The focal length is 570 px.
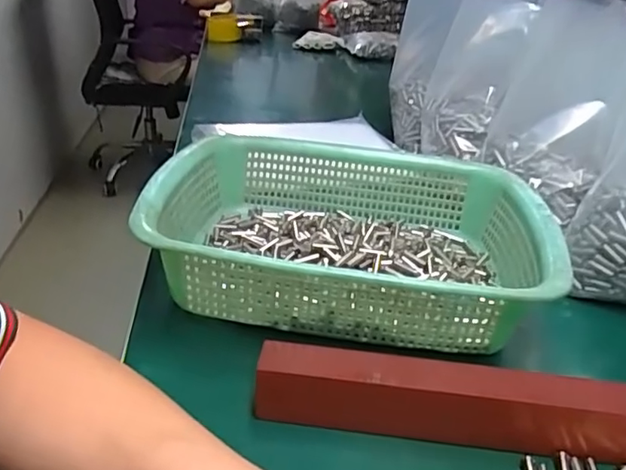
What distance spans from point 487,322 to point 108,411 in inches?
9.14

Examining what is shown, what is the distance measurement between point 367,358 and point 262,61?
115.9 centimetres

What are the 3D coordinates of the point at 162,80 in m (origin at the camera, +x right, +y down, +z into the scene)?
(-0.613, -0.628, 2.300)

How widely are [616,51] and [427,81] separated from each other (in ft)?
0.898

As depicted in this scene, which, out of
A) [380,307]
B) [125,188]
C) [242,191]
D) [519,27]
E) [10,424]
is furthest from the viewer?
[125,188]

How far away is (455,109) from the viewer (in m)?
0.669

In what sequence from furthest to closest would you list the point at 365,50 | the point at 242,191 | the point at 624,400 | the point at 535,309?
the point at 365,50
the point at 242,191
the point at 535,309
the point at 624,400

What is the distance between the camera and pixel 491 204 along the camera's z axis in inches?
19.78

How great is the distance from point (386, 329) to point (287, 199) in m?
0.211

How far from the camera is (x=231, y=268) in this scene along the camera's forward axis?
14.34 inches

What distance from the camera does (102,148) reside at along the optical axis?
105.18 inches

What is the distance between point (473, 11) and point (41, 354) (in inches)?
23.21

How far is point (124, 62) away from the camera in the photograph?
92.95 inches

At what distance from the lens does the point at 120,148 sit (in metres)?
2.650

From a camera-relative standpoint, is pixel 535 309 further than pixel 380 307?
Yes

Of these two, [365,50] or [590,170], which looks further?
[365,50]

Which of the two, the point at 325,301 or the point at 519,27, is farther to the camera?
the point at 519,27

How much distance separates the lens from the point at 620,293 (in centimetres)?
45.8

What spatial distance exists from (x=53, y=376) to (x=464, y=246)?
35.6 cm

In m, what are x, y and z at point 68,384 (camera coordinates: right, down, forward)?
(-0.122, 0.074, 0.283)

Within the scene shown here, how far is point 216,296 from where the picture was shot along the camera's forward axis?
0.382 metres

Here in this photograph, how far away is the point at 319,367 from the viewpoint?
317mm

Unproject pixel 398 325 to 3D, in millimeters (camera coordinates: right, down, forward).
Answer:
(56, 60, 374)
